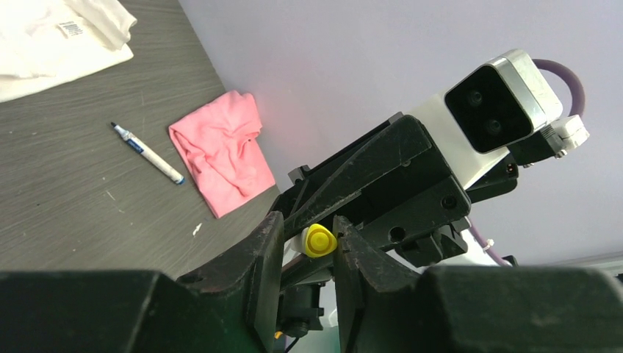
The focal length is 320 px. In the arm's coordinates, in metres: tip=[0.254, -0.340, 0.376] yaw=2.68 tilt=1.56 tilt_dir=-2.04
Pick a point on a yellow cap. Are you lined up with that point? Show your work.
Yellow cap: at (321, 242)
Where the gripper would land if it went straight down: (2, 328)
Offset right in the image ≈ -0.010 m, ignoring height (the point only appears right of the landing spot because of the viewpoint)
Offset up in the image ≈ -0.023 m, ignoring height (the point only appears above the landing spot because of the viewpoint)
Image right, in the arm's axes = (cos(yaw), sin(yaw)) = (cos(2.68), sin(2.68)) = (-0.895, 0.445)
Image up, in the arm's axes = (-sin(yaw), cos(yaw)) = (-0.445, -0.895)
Move = offset right × image right + offset up × image up = -0.010 × (-0.895, 0.445) + (-0.023) × (-0.445, -0.895) = (0.019, 0.016) m
New position = tip + move = (0.254, -0.340) + (0.019, 0.016) = (0.273, -0.324) m
Length of the move = √(0.019² + 0.016²) = 0.025 m
Lined up (within 0.02 m)? 0.025 ≥ 0.02, so no
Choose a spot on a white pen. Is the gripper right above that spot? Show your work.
White pen: at (131, 139)
Where the gripper would land if it went straight down: (2, 328)
Offset right in the image ≈ 0.017 m
Offset up in the image ≈ 0.265 m
Image right, in the arm's axes = (cos(yaw), sin(yaw)) = (cos(2.68), sin(2.68)) = (-0.895, 0.445)
Image up, in the arm's axes = (-sin(yaw), cos(yaw)) = (-0.445, -0.895)
Move = offset right × image right + offset up × image up = 0.017 × (-0.895, 0.445) + 0.265 × (-0.445, -0.895) = (-0.133, -0.230) m
New position = tip + move = (0.254, -0.340) + (-0.133, -0.230) = (0.121, -0.570) m
Length of the move = √((-0.133)² + (-0.230)²) = 0.266 m
Lined up (within 0.02 m)? 0.266 ≥ 0.02, so no
